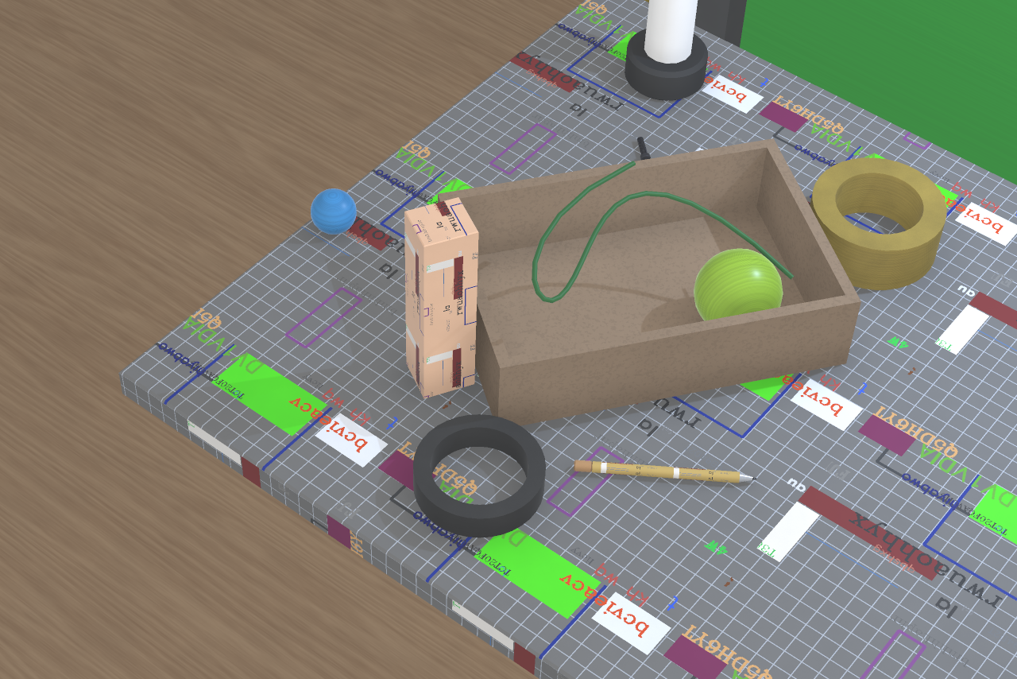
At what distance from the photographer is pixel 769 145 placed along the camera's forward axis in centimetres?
167.2

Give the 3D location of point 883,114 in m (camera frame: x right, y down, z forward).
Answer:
(0.437, -0.262, 2.250)

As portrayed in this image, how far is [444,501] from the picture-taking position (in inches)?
57.71

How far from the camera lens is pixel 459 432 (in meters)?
1.515

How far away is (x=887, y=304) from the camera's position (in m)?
1.652

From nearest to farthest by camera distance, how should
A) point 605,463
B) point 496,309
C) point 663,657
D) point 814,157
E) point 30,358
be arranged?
point 663,657, point 605,463, point 496,309, point 814,157, point 30,358

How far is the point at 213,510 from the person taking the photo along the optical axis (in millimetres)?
2575

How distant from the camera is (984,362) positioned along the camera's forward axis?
161.0 centimetres

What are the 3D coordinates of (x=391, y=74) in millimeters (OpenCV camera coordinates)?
(-193, -437, 3186)

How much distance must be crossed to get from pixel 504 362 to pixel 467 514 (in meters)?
0.122

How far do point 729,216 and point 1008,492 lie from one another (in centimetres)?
36.0

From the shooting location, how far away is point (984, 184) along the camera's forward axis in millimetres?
1757

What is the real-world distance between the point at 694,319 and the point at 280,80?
167.6 centimetres

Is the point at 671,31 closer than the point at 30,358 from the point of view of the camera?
Yes

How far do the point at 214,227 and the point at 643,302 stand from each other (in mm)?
1416

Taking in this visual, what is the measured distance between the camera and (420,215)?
1457mm

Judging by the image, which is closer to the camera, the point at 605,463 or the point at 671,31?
the point at 605,463
